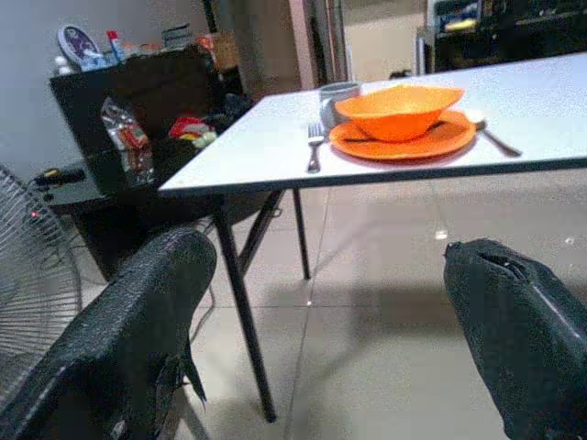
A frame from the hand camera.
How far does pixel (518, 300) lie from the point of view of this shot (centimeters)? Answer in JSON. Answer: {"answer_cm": 7.1}
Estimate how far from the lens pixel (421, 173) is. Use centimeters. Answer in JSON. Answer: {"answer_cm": 50.3}
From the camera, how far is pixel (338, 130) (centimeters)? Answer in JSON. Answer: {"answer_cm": 64.7}
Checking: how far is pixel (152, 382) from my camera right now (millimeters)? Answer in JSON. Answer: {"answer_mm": 68}
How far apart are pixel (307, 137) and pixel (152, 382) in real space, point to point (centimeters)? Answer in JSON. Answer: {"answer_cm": 66.5}
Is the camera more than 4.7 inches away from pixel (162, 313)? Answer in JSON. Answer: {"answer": false}
